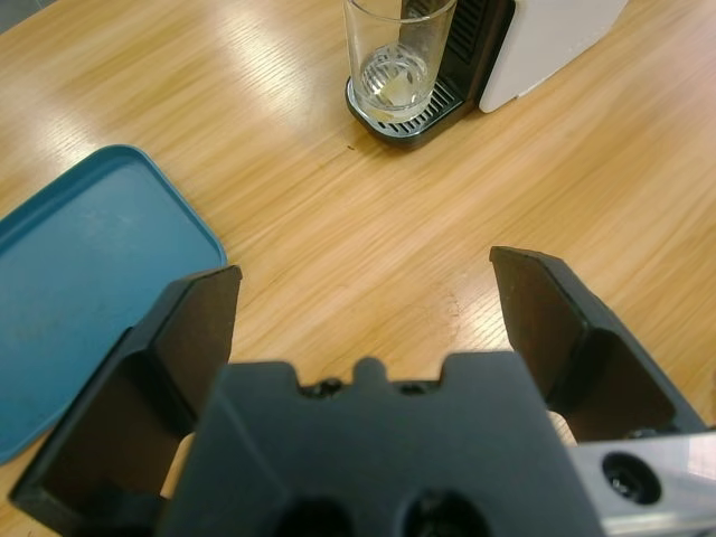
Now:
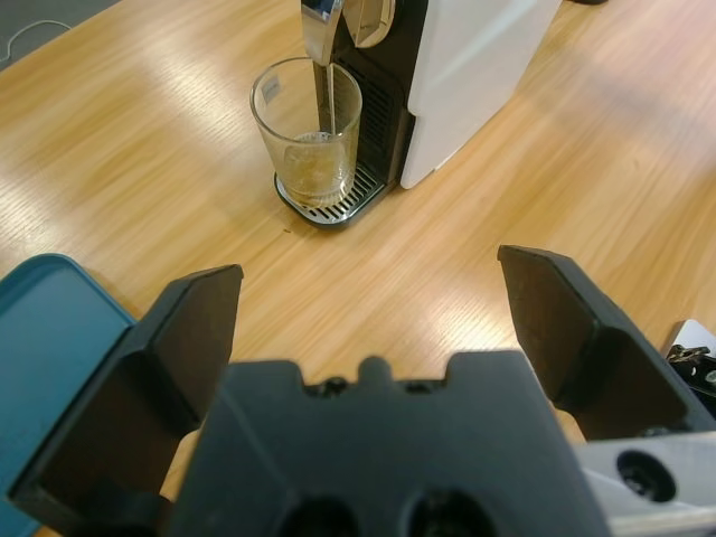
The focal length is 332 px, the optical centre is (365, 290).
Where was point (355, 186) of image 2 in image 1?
[431, 102]
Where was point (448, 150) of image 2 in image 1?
[536, 75]
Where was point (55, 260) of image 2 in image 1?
[127, 152]
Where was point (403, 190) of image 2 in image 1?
[480, 114]
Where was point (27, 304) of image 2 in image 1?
[98, 192]
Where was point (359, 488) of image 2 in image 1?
on the gripper
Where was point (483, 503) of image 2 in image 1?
on the gripper
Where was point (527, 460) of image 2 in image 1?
on the gripper
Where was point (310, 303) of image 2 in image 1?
[368, 222]
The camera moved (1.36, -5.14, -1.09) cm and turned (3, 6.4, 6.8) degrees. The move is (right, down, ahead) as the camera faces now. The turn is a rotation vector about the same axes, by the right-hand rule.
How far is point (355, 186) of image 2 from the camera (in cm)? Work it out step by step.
In image 1: (431, 102)
Lens distortion: small
Corrected for the turn = (431, 102) rotated by (-3, -6.4, -6.8) degrees = (371, 122)
Shift in y = 122 − 186 = -64 px
Pixels from centre = 122 − 290 = -168 px
Depth = (focal length × move down − pixels from centre × move ahead) ÷ shift = (332 × (-5.14) − (-168) × (-1.09)) ÷ (-64) = (-1706.48 − 183.12) ÷ (-64) = -1889.6 ÷ (-64) = 29.5 cm
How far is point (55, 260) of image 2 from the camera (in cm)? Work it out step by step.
In image 1: (127, 152)
Lens distortion: small
Corrected for the turn = (127, 152) rotated by (-3, -6.4, -6.8) degrees = (56, 193)
Shift in y = 193 − 260 = -67 px
Pixels from centre = 193 − 290 = -97 px
Depth = (focal length × move down − pixels from centre × move ahead) ÷ shift = (332 × (-5.14) − (-97) × (-1.09)) ÷ (-67) = (-1706.48 − 105.73) ÷ (-67) = -1812.21 ÷ (-67) = 27.0 cm
